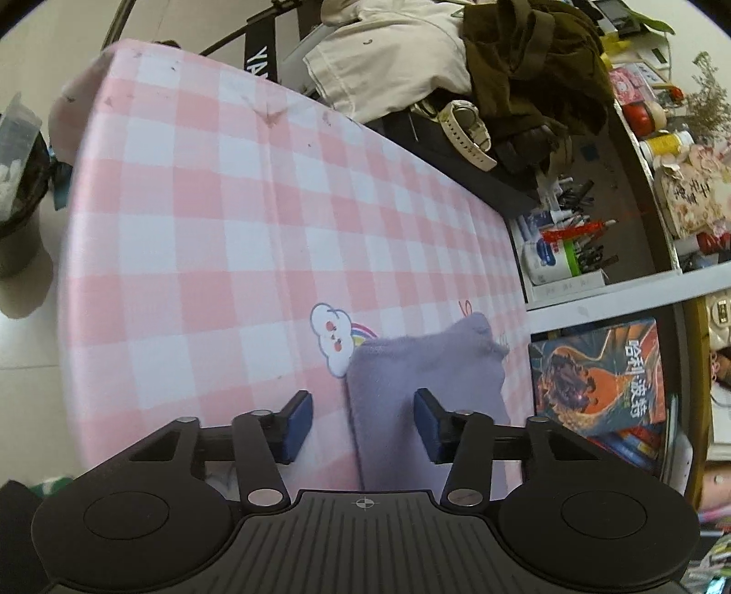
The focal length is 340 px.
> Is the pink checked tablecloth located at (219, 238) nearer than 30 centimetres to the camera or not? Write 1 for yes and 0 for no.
1
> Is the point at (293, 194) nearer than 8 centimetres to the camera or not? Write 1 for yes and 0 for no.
0
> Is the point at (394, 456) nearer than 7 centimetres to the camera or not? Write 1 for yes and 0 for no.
0
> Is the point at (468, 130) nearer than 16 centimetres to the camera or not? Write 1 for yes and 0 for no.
0
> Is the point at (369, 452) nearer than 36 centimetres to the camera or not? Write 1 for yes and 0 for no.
1
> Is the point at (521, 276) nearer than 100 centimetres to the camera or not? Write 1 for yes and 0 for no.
1
